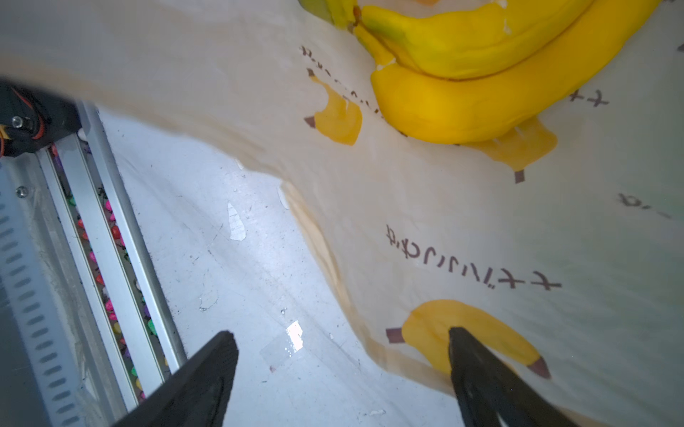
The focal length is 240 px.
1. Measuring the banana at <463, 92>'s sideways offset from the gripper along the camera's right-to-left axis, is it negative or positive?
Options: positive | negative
negative
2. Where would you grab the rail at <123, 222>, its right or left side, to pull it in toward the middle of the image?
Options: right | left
right
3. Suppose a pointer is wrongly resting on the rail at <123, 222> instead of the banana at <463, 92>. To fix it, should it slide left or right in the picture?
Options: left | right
right
